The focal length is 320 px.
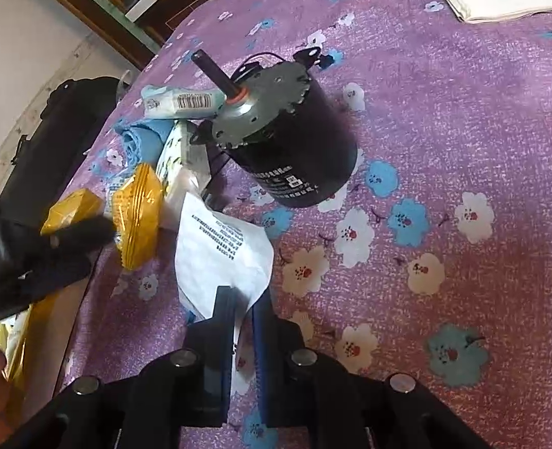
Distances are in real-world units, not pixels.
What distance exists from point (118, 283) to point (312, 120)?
201 millimetres

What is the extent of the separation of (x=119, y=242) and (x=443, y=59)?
235mm

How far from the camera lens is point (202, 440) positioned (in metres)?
0.124

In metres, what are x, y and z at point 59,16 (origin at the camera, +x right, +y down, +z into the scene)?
(-1.256, -1.238, 1.241)

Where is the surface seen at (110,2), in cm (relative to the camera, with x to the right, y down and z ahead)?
(-77.7, -108.5, 110.2)

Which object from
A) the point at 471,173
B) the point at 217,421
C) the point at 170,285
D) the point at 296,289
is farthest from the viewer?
the point at 170,285

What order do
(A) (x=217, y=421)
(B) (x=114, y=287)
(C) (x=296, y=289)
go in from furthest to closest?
(B) (x=114, y=287)
(C) (x=296, y=289)
(A) (x=217, y=421)

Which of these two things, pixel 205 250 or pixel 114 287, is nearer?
pixel 205 250

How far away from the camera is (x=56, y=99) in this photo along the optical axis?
1203 mm

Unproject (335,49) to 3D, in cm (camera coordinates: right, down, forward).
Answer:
(4.8, -13.1, 21.2)

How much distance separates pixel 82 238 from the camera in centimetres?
14.0

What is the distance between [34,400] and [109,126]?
45.8 cm

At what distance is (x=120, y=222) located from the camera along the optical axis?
18.6 centimetres

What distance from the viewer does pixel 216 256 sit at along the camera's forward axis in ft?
0.441

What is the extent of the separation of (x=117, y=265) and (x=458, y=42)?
0.306 meters

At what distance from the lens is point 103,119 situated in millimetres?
1264

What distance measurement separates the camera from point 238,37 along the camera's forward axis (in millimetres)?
362

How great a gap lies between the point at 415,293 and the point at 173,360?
0.290 feet

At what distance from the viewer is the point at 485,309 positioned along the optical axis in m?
0.092

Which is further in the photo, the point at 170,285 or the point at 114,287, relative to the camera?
the point at 114,287

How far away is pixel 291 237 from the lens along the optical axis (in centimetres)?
16.0

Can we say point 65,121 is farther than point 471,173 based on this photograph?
Yes

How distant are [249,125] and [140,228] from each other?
0.332ft
